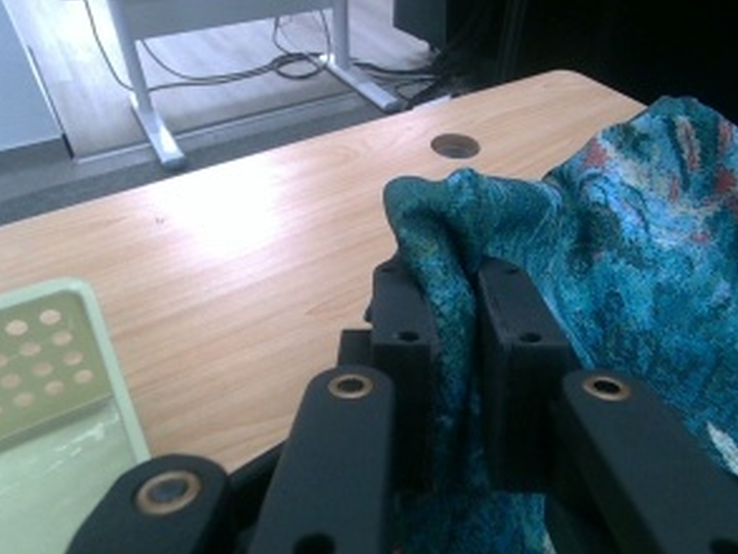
Q: Please identify which of the basket located at (1, 366) and the cloth located at (678, 268) is nearest the camera.
A: cloth
Q: Which of the spot at pixel (419, 66) and the spot at pixel (295, 134) is at the front, depth-wise?
A: spot at pixel (295, 134)
Q: What's the distance to the spot at pixel (361, 44) from the camera position (m)? Digits only.
A: 2.363
